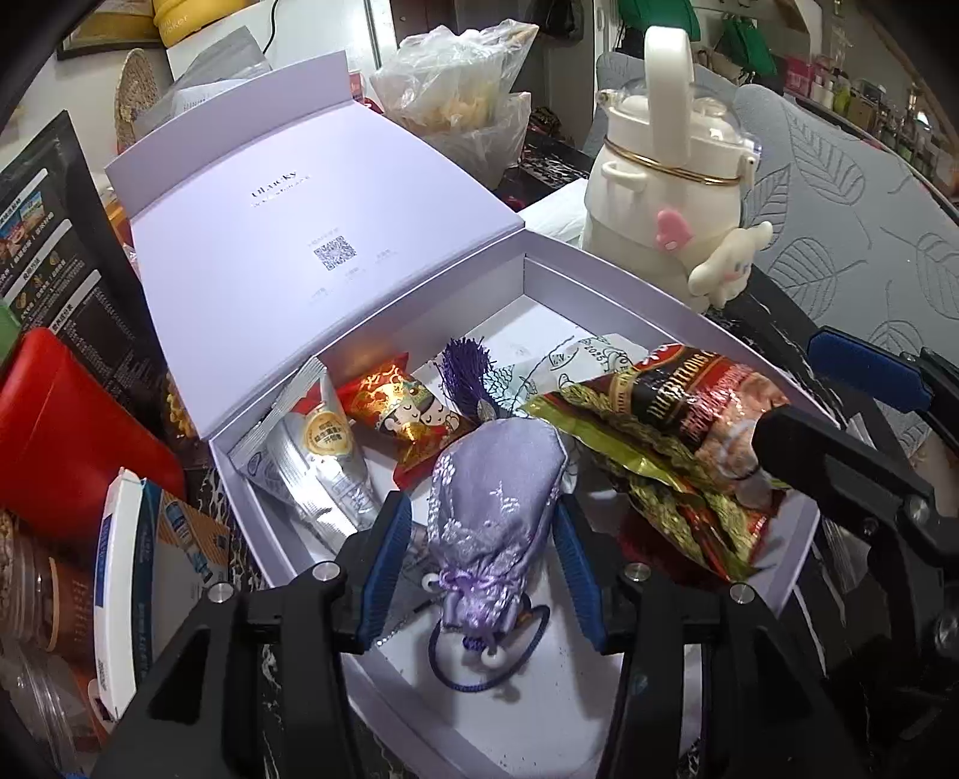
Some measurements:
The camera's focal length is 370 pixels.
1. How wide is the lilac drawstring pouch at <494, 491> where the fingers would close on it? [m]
roughly 0.040 m
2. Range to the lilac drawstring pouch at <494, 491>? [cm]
The depth is 11.8 cm.
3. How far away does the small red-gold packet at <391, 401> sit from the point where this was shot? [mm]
The small red-gold packet at <391, 401> sits about 171 mm away.
